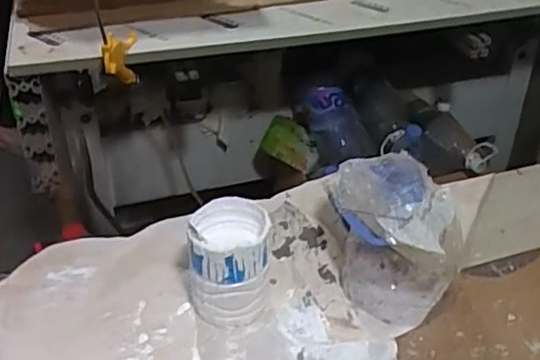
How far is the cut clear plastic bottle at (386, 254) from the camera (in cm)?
51.7
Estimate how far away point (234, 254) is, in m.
0.477
